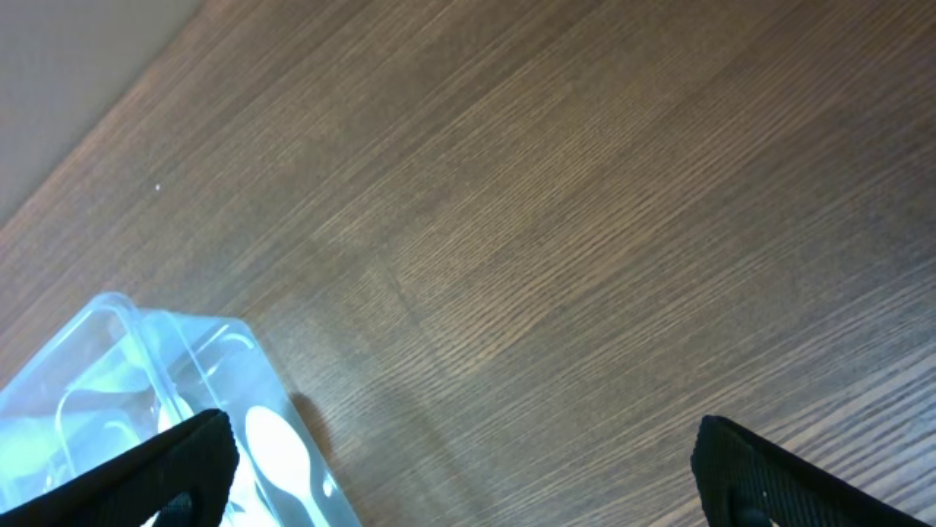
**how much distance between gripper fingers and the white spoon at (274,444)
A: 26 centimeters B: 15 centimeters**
A

